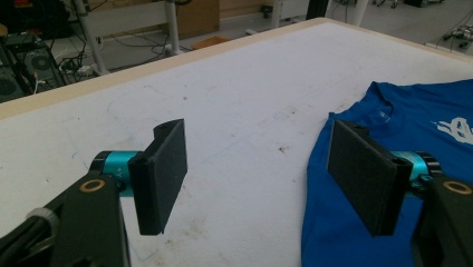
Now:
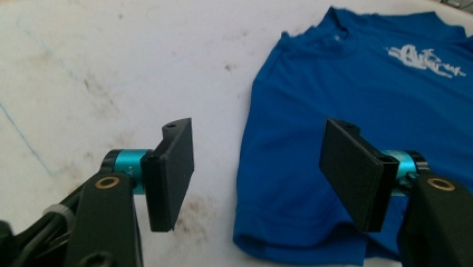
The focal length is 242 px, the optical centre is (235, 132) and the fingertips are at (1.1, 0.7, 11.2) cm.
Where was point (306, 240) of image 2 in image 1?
out of view
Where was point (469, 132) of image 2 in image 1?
out of view
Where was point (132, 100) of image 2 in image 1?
[200, 185]
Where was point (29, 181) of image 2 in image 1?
out of view
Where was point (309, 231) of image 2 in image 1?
out of view
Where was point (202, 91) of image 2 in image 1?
[260, 175]
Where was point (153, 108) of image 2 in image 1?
[220, 194]
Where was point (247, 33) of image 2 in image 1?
[295, 111]
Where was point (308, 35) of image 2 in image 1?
[353, 111]
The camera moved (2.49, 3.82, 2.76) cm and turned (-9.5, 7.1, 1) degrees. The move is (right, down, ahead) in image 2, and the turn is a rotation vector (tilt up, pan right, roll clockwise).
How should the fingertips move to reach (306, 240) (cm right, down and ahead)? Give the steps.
In image 1: out of view, so can't triangulate
Depth by eye ~ 13.4 cm
Right of the camera = (x - centre x) * depth / focal length = (306 - 235) * 13.4 / 242 = 3.9 cm
Down from the camera = (y - centre y) * depth / focal length = (240 - 132) * 13.4 / 242 = 6.0 cm
From the fingertips = (right, down, depth) - fingertips = (3.9, 6.0, 13.4) - (1.1, 0.7, 11.2) = (2.8, 5.3, 2.2) cm
Between the fingers? no
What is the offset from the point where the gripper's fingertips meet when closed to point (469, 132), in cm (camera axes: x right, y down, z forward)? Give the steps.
In image 1: out of view, so can't triangulate
Depth by eye ~ 21.8 cm
Right of the camera = (x - centre x) * depth / focal length = (469 - 235) * 21.8 / 242 = 21.1 cm
Down from the camera = (y - centre y) * depth / focal length = (132 - 132) * 21.8 / 242 = 0.0 cm
From the fingertips = (right, down, depth) - fingertips = (21.1, 0.0, 21.8) - (1.1, 0.7, 11.2) = (20.0, -0.7, 10.6) cm
Between the fingers? no
